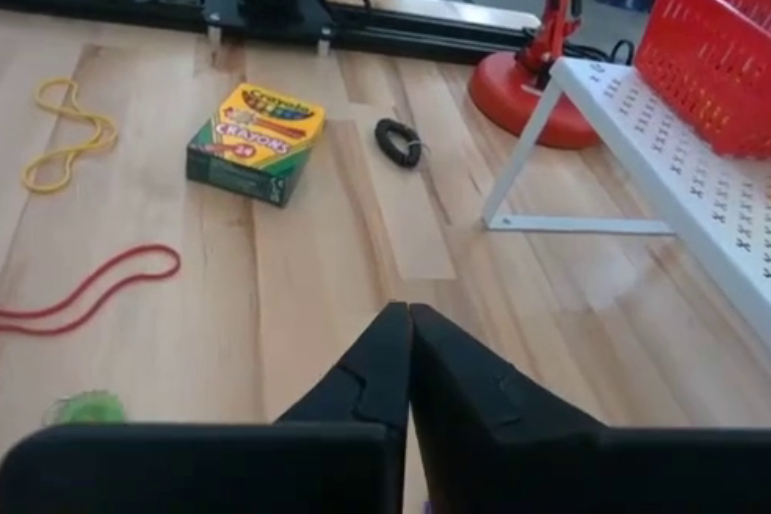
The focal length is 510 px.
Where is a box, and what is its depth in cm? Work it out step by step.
Position in the image: (251, 144)
Edges: (203, 126), (308, 158)
Size in the image = sqrt((308 - 203)^2 + (158 - 126)^2) = 110 px
Real size: about 7.7 cm
Depth = focal length * real size / size in the image = 510 * 7.7 / 110 = 35.7 cm
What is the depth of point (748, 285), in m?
0.19
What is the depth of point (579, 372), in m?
0.32
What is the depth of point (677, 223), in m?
0.22
